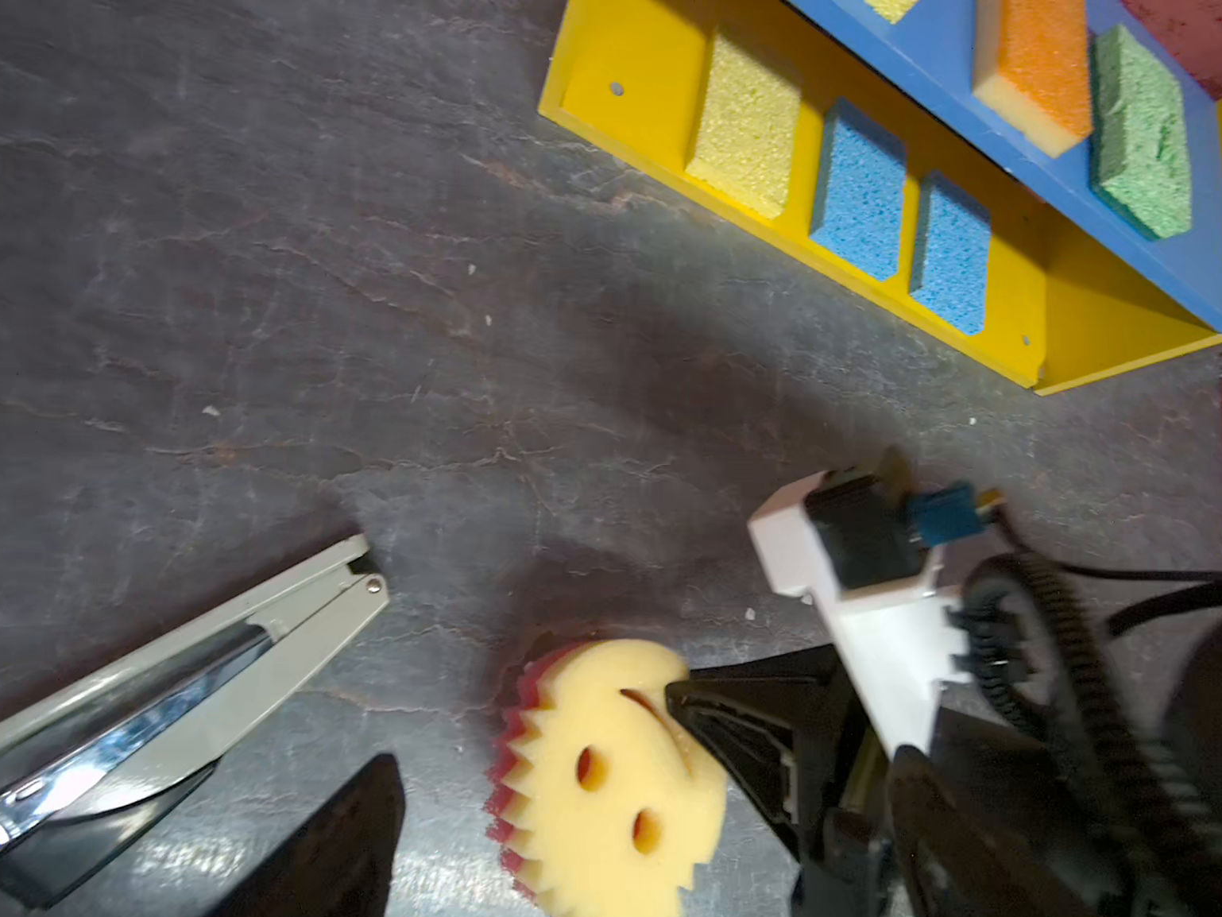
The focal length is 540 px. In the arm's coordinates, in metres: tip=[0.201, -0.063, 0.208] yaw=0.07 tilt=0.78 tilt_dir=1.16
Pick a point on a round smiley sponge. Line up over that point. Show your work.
Round smiley sponge: at (606, 806)
Where the gripper would land: (481, 656)
Gap right in the picture ≈ 0.037 m
Gap up in the picture ≈ -0.046 m
Picture right, in the arm's axes = (cos(yaw), sin(yaw)) = (cos(0.07), sin(0.07)) = (0.998, 0.070)
Picture up, in the arm's axes = (-sin(yaw), cos(yaw)) = (-0.070, 0.998)
Move = gap right × picture right + gap up × picture up = 0.037 × (0.998, 0.070) + (-0.046) × (-0.070, 0.998) = (0.040, -0.043) m
Goal = tip + move = (0.201, -0.063) + (0.040, -0.043) = (0.241, -0.106) m
Length of the move = √(0.040² + (-0.043)²) = 0.059 m
Lined up before the move (within 0.02 m)? 0.059 ≥ 0.02, so no
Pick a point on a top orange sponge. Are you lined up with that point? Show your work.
Top orange sponge: at (1030, 34)
Where the gripper would land: (481, 656)
Gap right in the picture ≈ 0.239 m
Gap up in the picture ≈ 0.300 m
Picture right, in the arm's axes = (cos(yaw), sin(yaw)) = (cos(0.07), sin(0.07)) = (0.998, 0.070)
Picture up, in the arm's axes = (-sin(yaw), cos(yaw)) = (-0.070, 0.998)
Move = gap right × picture right + gap up × picture up = 0.239 × (0.998, 0.070) + 0.300 × (-0.070, 0.998) = (0.218, 0.316) m
Goal = tip + move = (0.201, -0.063) + (0.218, 0.316) = (0.419, 0.253) m
Length of the move = √(0.218² + 0.316²) = 0.384 m
Lined up (within 0.02 m)? 0.384 ≥ 0.02, so no
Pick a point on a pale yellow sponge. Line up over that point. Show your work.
Pale yellow sponge: at (744, 144)
Where the gripper would land: (481, 656)
Gap right in the picture ≈ 0.153 m
Gap up in the picture ≈ 0.316 m
Picture right, in the arm's axes = (cos(yaw), sin(yaw)) = (cos(0.07), sin(0.07)) = (0.998, 0.070)
Picture up, in the arm's axes = (-sin(yaw), cos(yaw)) = (-0.070, 0.998)
Move = gap right × picture right + gap up × picture up = 0.153 × (0.998, 0.070) + 0.316 × (-0.070, 0.998) = (0.131, 0.326) m
Goal = tip + move = (0.201, -0.063) + (0.131, 0.326) = (0.332, 0.263) m
Length of the move = √(0.131² + 0.326²) = 0.351 m
Lined up before the move (within 0.02 m)? 0.351 ≥ 0.02, so no
